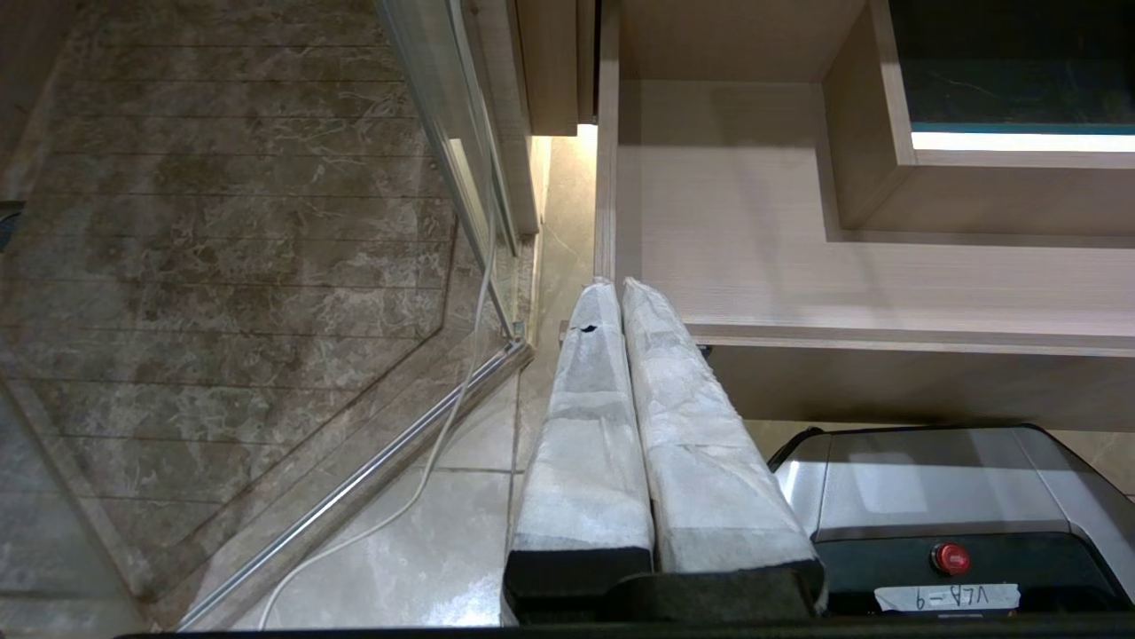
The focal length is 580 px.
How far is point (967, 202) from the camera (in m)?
0.523
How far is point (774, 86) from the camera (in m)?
0.626
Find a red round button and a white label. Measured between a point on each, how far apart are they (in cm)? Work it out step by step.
Red round button: pixel (947, 557), depth ≈ 47.1 cm
White label: pixel (963, 595), depth ≈ 48.0 cm
Offset in the image plane ≈ 4.1 cm
Depth offset = 48.0 − 47.1 = 0.9 cm
Total distance = √(offset in the image plane² + depth offset²) = √(4.1² + 0.9²) = 4.2 cm
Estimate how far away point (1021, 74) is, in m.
0.650
